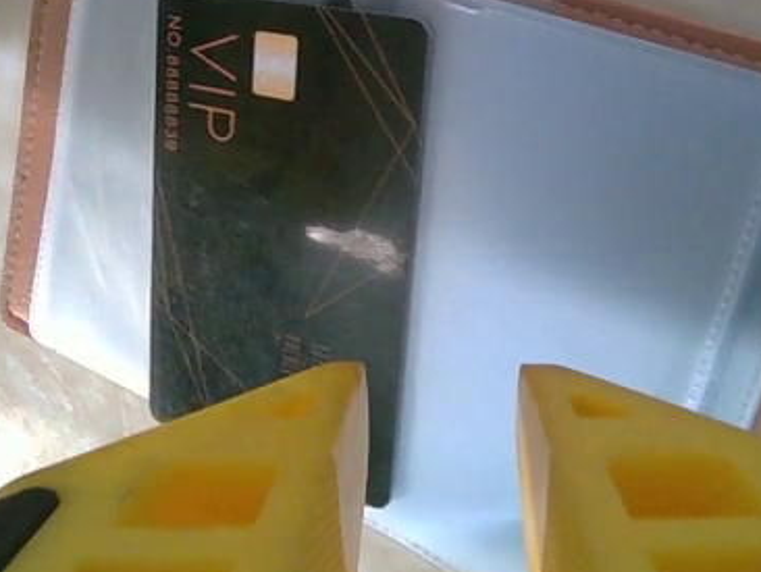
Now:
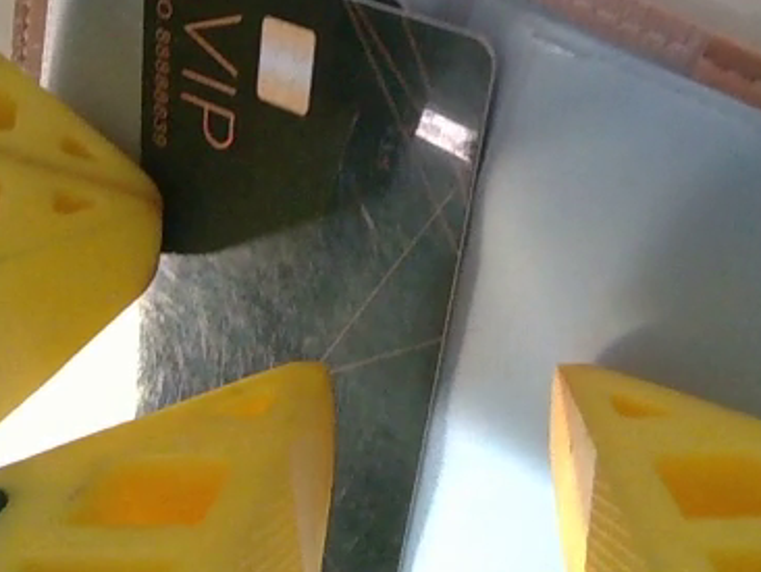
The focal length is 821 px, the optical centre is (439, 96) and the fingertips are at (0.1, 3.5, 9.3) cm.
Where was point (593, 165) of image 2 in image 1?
[496, 87]
